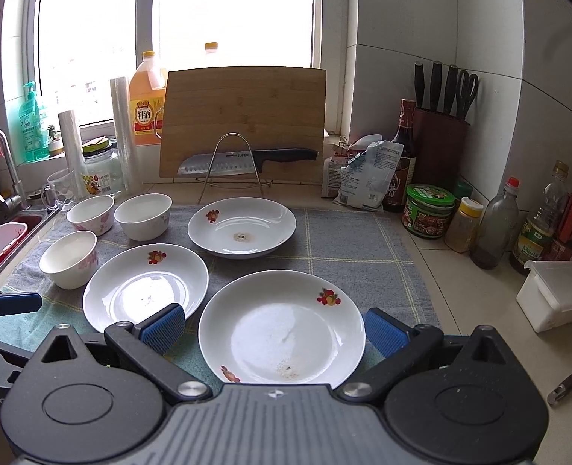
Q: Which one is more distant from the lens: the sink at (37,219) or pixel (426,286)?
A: The sink at (37,219) is deeper.
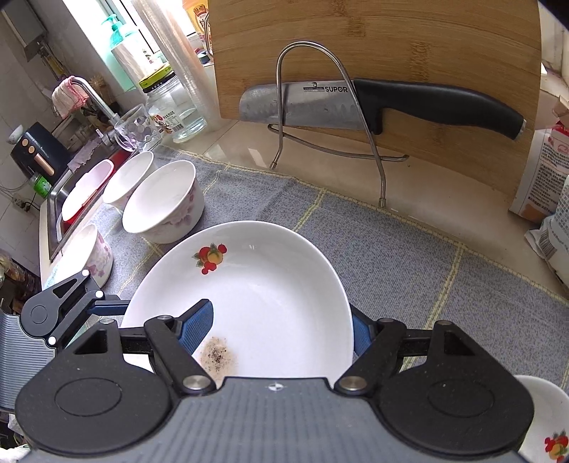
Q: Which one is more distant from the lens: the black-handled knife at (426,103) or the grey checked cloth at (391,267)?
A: The grey checked cloth is deeper.
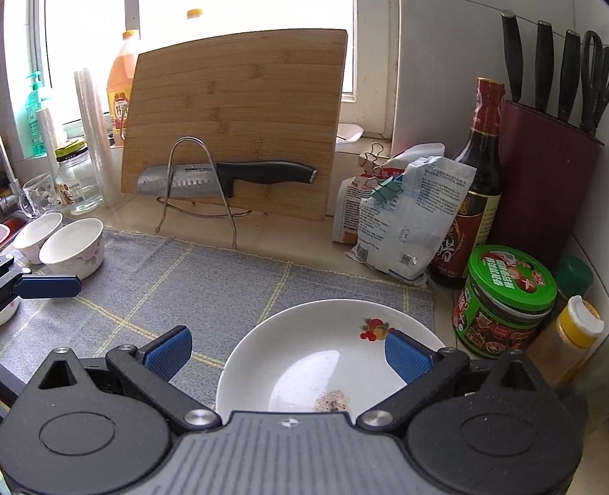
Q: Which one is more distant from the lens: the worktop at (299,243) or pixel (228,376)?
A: The worktop at (299,243) is deeper.
